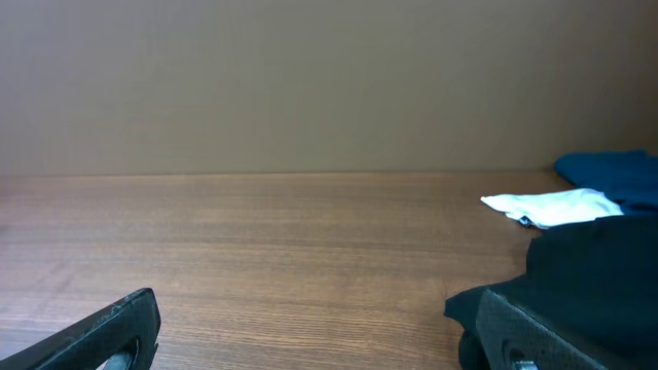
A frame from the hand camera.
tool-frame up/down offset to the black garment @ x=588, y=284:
0.130 meters down
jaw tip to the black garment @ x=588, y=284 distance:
0.307 meters
